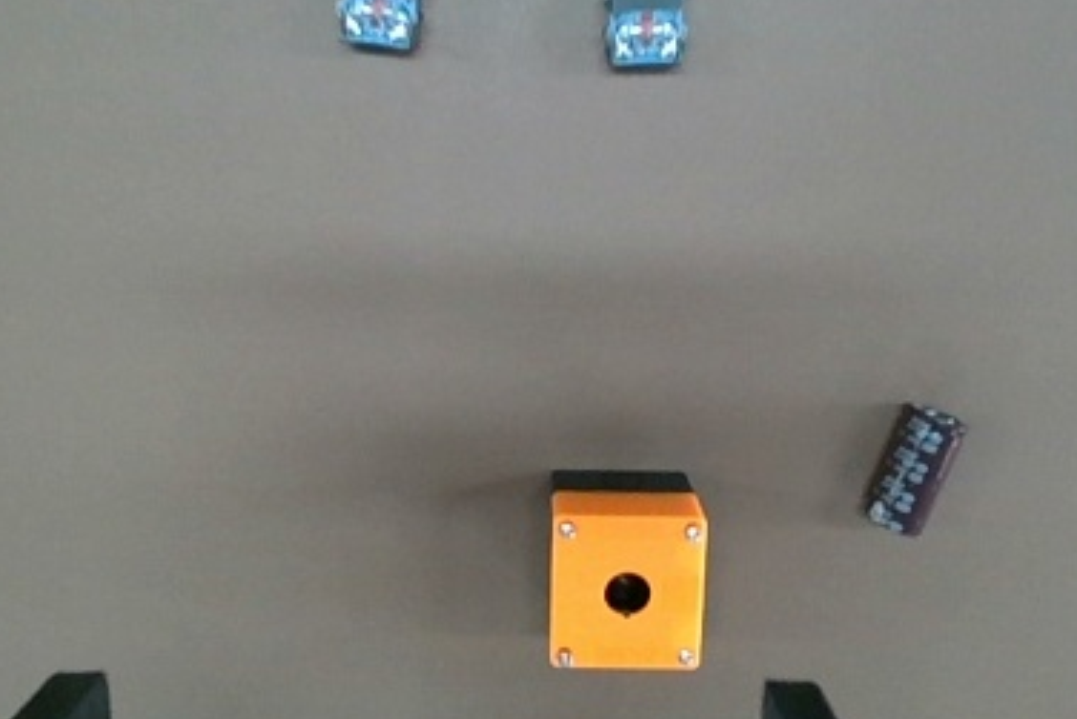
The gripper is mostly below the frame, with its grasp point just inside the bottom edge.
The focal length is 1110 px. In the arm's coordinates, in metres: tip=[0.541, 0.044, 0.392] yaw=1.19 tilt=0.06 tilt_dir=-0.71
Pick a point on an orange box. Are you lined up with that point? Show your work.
Orange box: pixel (631, 531)
Spot straight below the gripper: (506, 282)
Gap right in the picture ≈ 0.059 m
Gap up in the picture ≈ -0.110 m
Picture right, in the arm's axes = (cos(yaw), sin(yaw)) = (cos(1.19), sin(1.19)) = (0.372, 0.928)
Picture up, in the arm's axes = (-sin(yaw), cos(yaw)) = (-0.928, 0.372)
Move = gap right · picture right + gap up · picture up = 0.059 · (0.372, 0.928) + (-0.110) · (-0.928, 0.372) = (0.124, 0.014) m
New position = tip + move = (0.541, 0.044) + (0.124, 0.014) = (0.665, 0.058) m
Length of the move = √(0.124² + 0.014²) = 0.125 m
Lined up (within 0.02 m)? 0.125 ≥ 0.02, so no
